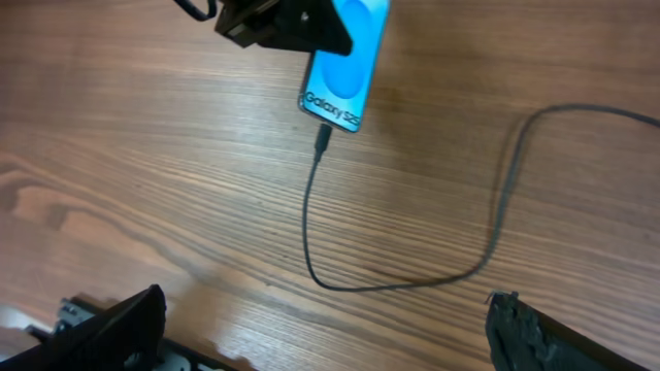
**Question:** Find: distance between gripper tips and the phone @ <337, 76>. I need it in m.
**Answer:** 0.243 m

